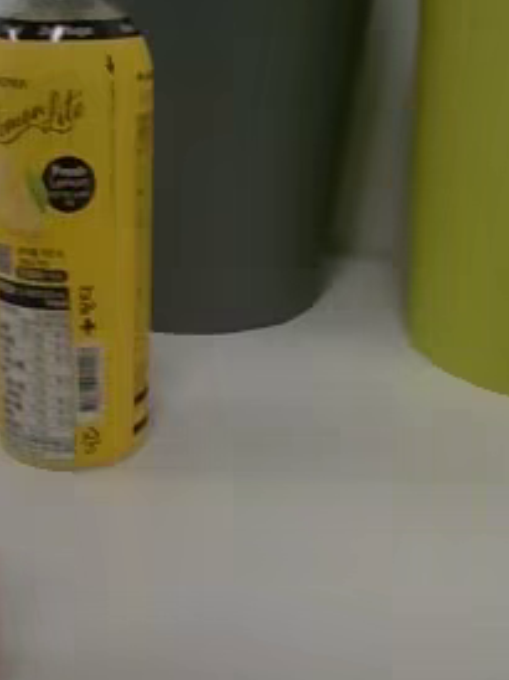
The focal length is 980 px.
the bottle located at 65,207 z-depth (mm):
341
depth reading for pixel 480,529 (mm):
367
nearer item, pixel 45,296 vs pixel 413,418:
pixel 45,296
